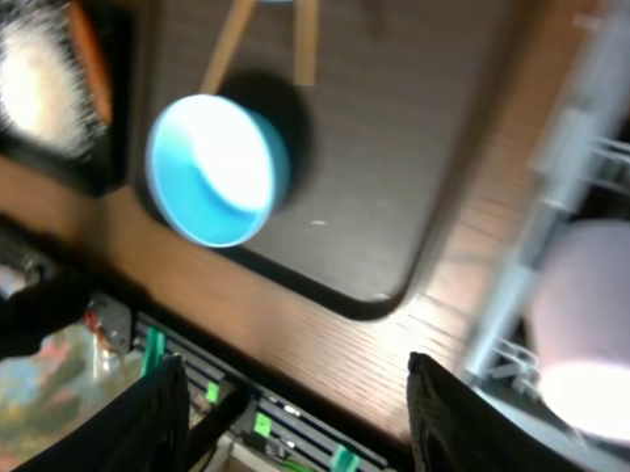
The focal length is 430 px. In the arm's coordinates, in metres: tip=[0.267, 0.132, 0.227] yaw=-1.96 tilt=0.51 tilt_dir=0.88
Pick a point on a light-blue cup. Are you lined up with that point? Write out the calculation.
Light-blue cup: pixel (218, 157)
Going straight down, the gripper lands at: (452, 201)
Error right in the picture ≈ -0.199 m
Error up in the picture ≈ 0.019 m
Picture right, in the arm's axes = (cos(yaw), sin(yaw)) = (cos(-1.96), sin(-1.96)) = (-0.379, -0.925)
Picture up, in the arm's axes = (-sin(yaw), cos(yaw)) = (0.925, -0.379)
Move = error right × picture right + error up × picture up = -0.199 × (-0.379, -0.925) + 0.019 × (0.925, -0.379) = (0.093, 0.177) m
New position = tip + move = (0.267, 0.132) + (0.093, 0.177) = (0.360, 0.309) m
Distance to move = √(0.093² + 0.177²) = 0.200 m
Lined up (within 0.02 m)? 0.200 ≥ 0.02, so no
